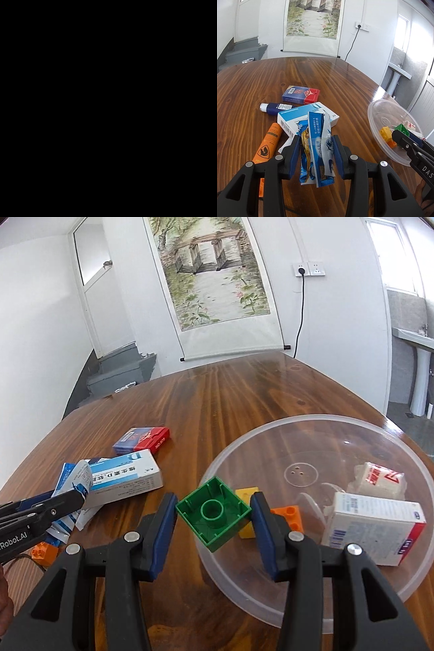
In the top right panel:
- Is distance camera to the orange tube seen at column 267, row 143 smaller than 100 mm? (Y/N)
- N.
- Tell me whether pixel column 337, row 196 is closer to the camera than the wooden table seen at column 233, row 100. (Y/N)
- Y.
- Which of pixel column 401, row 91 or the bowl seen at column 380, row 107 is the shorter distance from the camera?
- Closer: the bowl seen at column 380, row 107
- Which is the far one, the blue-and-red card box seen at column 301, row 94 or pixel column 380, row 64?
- Pixel column 380, row 64 sits farther back.
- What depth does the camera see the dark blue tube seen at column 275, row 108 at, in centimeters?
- The depth is 20.5 cm.
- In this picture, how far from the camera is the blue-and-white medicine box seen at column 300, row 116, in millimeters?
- About 173 mm from the camera.
